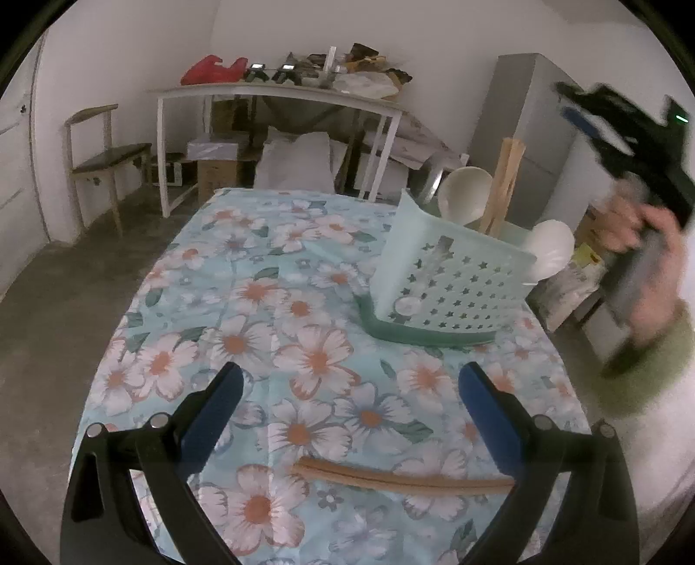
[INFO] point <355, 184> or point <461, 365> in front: Point <461, 365>.
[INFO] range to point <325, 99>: 84.7 centimeters.
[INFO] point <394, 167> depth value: 172.3 centimeters.
